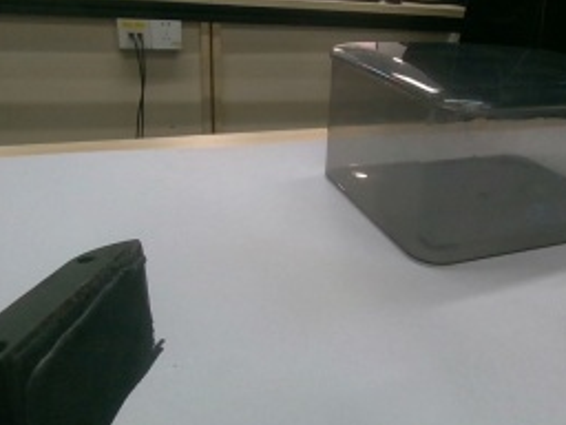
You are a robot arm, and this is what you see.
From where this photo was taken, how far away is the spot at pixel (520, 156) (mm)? Approx. 264 mm
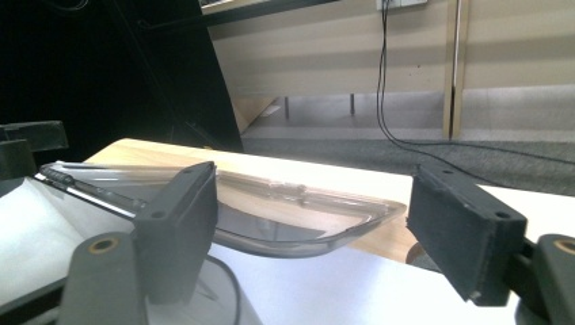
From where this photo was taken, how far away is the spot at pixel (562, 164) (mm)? Approx. 1058 mm
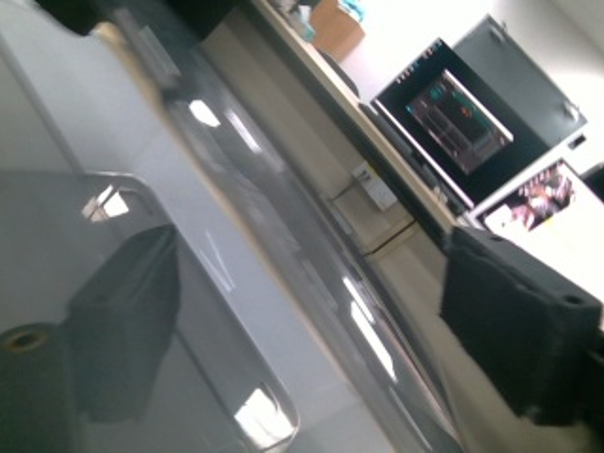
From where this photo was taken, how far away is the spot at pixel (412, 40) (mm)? Approx. 3709 mm
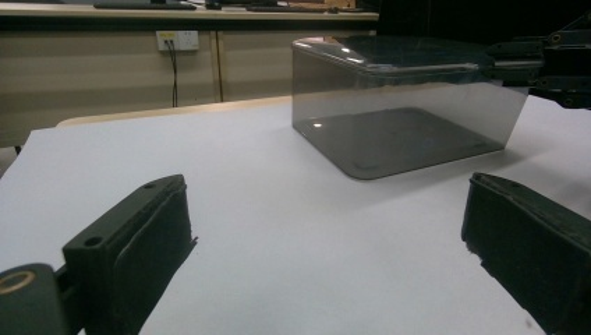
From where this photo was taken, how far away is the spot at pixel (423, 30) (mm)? Approx. 1419 mm
